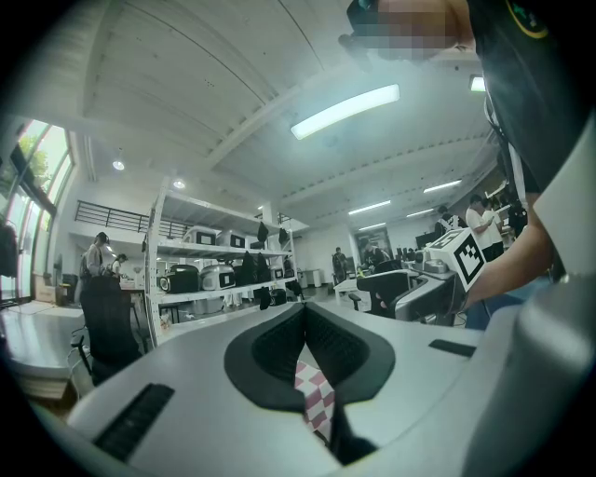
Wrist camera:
Prompt: Please report the distance between the lens and point x=322, y=160. Reply in plain English.
Response: Its depth is about 2.34m.

Prompt: Find the real distance, not the image one, between point x=387, y=191 and point x=285, y=197. Reply in plain English.
Response: Best guess: 3.01m.

Prompt: I'd like to know the distance between point x=408, y=148 and point x=301, y=196. Reply in plain English.
Response: Roughly 2.49m.

Prompt: Looking at this photo, what's the depth of point x=387, y=191? Reply in plain English.
Response: Point x=387, y=191 sits about 3.69m away.

Prompt: Is point x=237, y=279 more than 0.6m from where the picture was taken?
Response: yes

Prompt: Need depth of point x=356, y=143 from the camera. Reply in plain English.
Response: About 1.98m from the camera.

Prompt: How far is point x=356, y=143 away from point x=322, y=160? Reply in plain English.
Response: Looks like 0.65m.

